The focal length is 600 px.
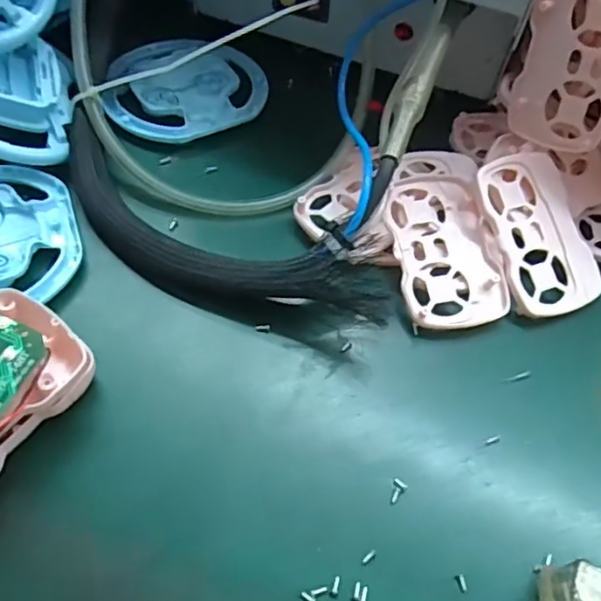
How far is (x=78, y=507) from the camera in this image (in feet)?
0.827

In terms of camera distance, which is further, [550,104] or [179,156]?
[179,156]

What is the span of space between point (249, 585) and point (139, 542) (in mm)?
50

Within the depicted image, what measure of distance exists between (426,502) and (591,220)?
0.199 metres

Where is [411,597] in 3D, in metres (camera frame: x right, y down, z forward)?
(0.043, 0.116, 0.234)

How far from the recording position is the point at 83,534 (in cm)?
24.7

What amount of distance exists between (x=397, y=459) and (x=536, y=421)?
0.072 m

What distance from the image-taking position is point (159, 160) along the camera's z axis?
0.359m

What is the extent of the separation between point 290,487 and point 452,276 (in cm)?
13.7

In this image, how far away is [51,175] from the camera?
0.334 metres

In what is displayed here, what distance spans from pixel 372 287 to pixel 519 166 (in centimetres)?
10.4

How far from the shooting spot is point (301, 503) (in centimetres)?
25.1

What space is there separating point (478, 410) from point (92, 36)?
298 millimetres

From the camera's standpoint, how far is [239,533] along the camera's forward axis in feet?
0.816

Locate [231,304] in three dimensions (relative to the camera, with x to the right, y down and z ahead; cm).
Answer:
(-3.5, 0.2, 29.9)

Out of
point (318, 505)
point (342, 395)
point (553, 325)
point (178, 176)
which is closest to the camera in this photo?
point (318, 505)

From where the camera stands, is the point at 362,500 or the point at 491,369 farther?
the point at 491,369

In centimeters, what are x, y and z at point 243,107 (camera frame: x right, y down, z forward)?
(-3.6, -12.3, 38.0)

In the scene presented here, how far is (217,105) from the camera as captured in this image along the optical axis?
1.236ft

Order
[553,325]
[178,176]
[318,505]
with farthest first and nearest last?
[178,176] → [553,325] → [318,505]

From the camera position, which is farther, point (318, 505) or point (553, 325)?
point (553, 325)

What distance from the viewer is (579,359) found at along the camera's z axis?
0.301 meters

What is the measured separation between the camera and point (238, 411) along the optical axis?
27.5 cm
